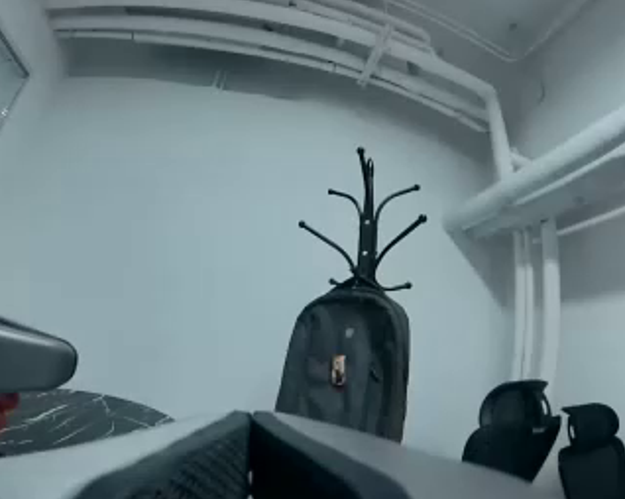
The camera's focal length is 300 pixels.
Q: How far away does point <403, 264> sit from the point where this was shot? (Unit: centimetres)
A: 174.5 cm
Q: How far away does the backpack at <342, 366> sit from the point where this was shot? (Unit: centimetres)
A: 68.4 cm
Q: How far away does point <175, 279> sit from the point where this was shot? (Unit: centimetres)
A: 131.5 cm
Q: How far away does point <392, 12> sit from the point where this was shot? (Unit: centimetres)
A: 156.1 cm
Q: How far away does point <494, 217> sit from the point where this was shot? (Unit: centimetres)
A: 171.2 cm
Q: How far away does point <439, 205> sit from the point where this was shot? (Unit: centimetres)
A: 193.7 cm
